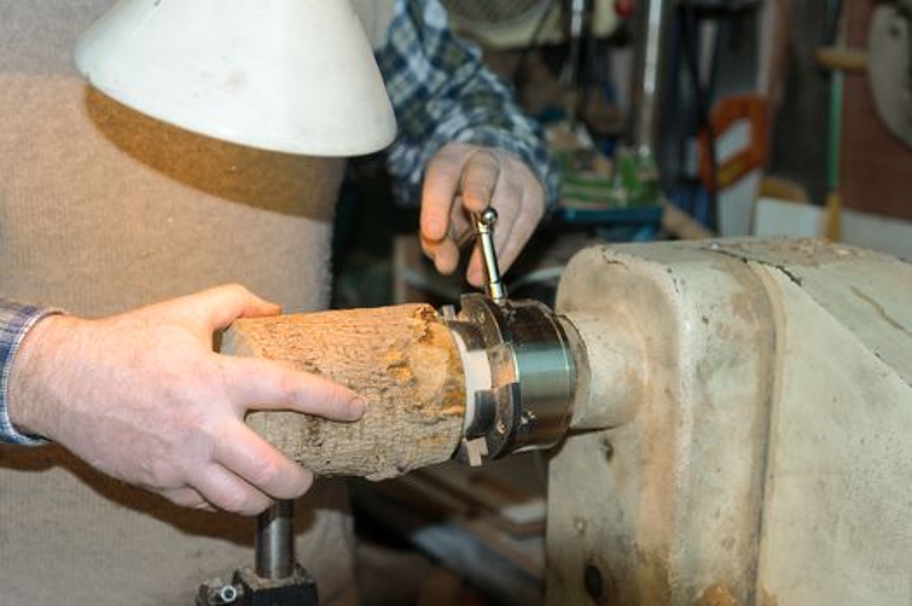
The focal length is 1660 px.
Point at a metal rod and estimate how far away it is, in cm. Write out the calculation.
Pixel: (276, 541)
Edge pixels: (272, 577), (279, 501)
Apparent size = √((279 - 272)² + (577 - 501)²) = 76 px
Real size ≈ 4.3 cm
Depth = focal length × real size / apparent size = 1660 × 4.3 / 76 = 93.9 cm
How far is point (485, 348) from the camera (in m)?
0.90
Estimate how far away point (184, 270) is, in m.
1.06
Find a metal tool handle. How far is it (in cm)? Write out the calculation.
Pixel: (490, 255)
Edge pixels: (483, 212), (497, 302)
Apparent size = √((497 - 483)² + (302 - 212)²) = 91 px
Real size ≈ 5.4 cm
Depth = focal length × real size / apparent size = 1660 × 5.4 / 91 = 98.5 cm
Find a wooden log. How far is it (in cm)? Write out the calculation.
Pixel: (374, 371)
Edge pixels: (222, 347), (462, 416)
Apparent size = √((462 - 222)² + (416 - 347)²) = 250 px
Real size ≈ 13.1 cm
Depth = focal length × real size / apparent size = 1660 × 13.1 / 250 = 87.0 cm
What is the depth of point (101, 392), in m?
0.83
